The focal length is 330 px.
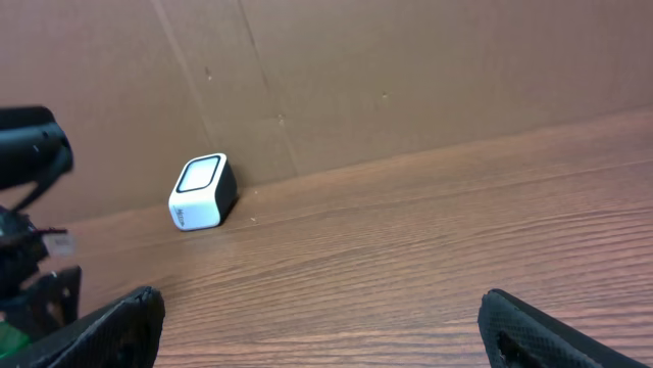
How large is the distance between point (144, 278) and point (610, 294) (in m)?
0.535

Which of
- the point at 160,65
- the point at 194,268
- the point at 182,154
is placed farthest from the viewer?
the point at 182,154

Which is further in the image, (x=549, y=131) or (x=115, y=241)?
(x=115, y=241)

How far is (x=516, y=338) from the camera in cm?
7.7

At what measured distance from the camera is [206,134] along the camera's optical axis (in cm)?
64.6

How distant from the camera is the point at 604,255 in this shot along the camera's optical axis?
30.2 cm

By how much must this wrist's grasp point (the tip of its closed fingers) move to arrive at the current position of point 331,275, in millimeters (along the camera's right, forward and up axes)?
(9, 280, -70)

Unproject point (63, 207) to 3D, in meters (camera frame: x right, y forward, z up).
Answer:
(-0.627, 0.791, -0.059)

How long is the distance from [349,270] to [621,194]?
315 mm

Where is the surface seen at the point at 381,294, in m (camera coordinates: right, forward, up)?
(0.058, 0.331, -0.112)

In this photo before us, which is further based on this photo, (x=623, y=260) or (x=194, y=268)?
(x=194, y=268)

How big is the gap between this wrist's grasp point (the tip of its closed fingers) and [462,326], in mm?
232

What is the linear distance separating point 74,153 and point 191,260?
452 mm

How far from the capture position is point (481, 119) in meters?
0.569

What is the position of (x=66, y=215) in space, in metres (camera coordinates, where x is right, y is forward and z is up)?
(-0.628, 0.802, -0.079)

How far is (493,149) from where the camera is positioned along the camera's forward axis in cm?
53.8

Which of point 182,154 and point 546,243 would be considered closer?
point 546,243

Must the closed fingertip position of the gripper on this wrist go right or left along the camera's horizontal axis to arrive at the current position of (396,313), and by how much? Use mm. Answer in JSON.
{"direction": "right", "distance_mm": 68}

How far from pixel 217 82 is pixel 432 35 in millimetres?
373

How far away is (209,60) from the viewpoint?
1.897 ft

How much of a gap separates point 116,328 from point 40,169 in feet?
0.979

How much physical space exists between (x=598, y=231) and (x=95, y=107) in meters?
0.824

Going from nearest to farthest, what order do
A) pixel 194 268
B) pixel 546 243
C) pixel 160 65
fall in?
pixel 546 243, pixel 194 268, pixel 160 65

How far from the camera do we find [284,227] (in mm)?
497

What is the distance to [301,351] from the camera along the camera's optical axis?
0.298m

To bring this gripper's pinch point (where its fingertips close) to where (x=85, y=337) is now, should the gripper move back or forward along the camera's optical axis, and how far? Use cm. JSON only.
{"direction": "back", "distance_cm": 2.9}

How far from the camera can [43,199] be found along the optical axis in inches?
31.17
